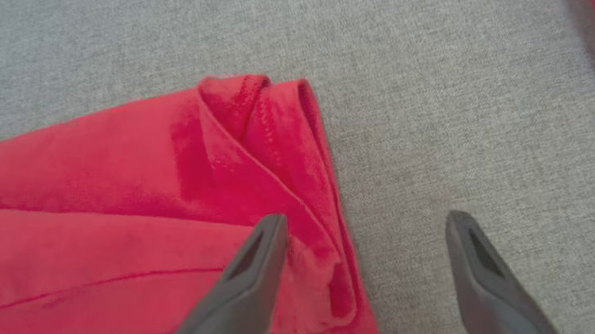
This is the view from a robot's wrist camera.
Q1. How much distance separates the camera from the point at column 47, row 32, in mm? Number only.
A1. 224

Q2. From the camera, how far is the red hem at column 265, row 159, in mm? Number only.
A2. 152

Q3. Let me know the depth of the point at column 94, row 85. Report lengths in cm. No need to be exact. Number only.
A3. 20

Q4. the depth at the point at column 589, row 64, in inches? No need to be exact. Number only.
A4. 6

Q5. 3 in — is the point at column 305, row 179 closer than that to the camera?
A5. no

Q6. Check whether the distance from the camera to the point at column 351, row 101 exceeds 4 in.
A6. yes

